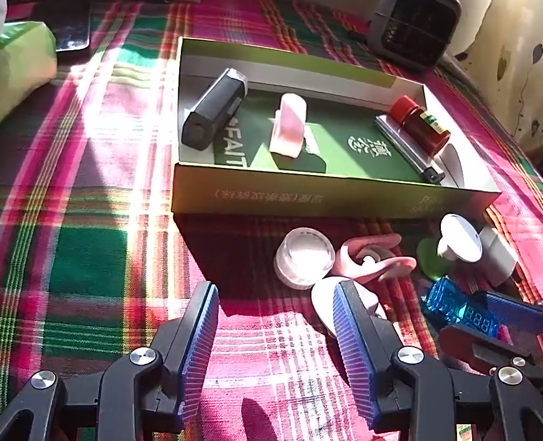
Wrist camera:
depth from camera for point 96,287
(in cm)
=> 14.1 cm
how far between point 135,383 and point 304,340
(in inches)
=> 3.9 in
